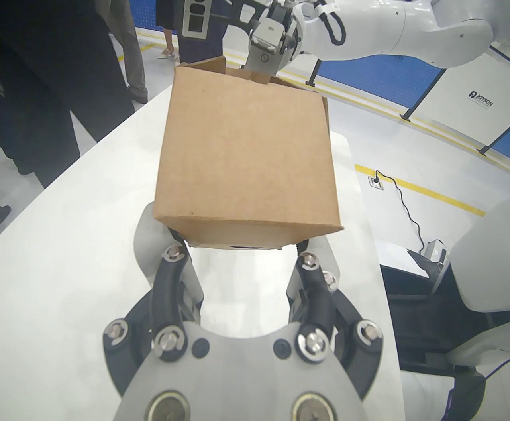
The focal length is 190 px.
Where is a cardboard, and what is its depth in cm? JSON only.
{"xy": [247, 176], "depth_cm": 8.1}
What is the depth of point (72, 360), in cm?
18.1
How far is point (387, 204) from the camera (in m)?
1.449
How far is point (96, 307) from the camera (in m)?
0.216
